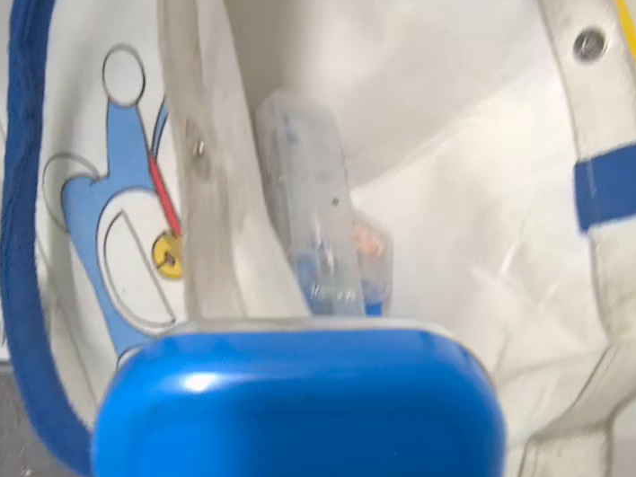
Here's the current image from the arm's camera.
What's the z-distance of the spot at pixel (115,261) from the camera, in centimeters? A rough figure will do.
approximately 27 cm
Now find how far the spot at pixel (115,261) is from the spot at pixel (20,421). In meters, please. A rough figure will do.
approximately 0.09 m
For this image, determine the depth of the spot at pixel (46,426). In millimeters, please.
approximately 204 mm
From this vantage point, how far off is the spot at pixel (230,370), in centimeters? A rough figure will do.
approximately 7 cm
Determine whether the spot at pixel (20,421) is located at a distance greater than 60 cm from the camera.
nope
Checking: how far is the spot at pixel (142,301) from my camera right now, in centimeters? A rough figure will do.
approximately 26 cm
